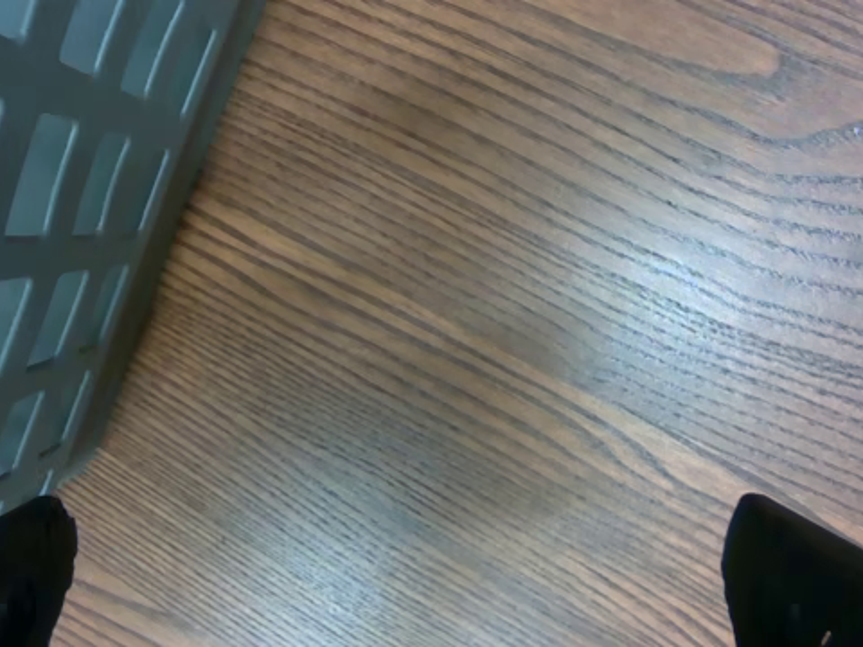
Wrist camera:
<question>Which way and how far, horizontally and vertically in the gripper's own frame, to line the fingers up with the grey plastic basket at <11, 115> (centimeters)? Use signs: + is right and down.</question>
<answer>-6.9, -6.0</answer>
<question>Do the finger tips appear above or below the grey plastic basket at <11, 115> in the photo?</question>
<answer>below</answer>
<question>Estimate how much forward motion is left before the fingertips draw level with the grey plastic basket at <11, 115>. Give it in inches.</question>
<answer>1.7</answer>
